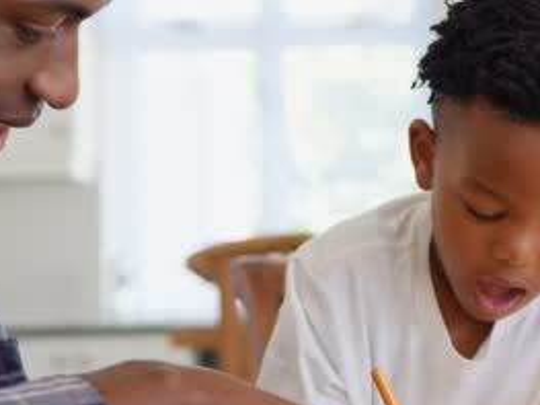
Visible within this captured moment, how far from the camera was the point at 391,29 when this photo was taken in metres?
6.04

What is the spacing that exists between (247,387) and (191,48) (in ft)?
17.5

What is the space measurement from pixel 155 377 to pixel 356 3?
5.35 metres

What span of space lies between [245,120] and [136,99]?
408 mm

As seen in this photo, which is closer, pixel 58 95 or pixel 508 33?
pixel 58 95

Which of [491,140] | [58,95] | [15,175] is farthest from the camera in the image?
[15,175]

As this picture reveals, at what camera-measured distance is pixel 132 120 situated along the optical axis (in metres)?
6.20

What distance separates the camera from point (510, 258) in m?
1.39

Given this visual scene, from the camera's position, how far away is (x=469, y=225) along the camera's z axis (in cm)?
143

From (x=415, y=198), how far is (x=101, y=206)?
165 inches

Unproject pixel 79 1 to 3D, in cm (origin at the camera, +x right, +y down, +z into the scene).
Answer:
(-10, -11, 91)

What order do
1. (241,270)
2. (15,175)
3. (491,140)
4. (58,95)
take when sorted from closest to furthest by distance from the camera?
(58,95)
(491,140)
(241,270)
(15,175)

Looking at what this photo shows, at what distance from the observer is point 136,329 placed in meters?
4.70

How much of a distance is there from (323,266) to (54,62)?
639 millimetres

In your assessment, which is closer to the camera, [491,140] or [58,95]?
[58,95]

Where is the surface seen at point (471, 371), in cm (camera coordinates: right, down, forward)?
(18, 15, 152)

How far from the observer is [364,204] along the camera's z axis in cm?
609

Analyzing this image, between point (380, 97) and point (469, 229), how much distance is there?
4672 mm

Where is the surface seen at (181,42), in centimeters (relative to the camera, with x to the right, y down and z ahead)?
(-32, -58, 620)

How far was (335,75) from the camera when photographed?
6106 mm

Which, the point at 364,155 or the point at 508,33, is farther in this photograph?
the point at 364,155

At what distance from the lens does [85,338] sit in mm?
4814

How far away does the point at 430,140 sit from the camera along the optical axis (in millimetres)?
1527
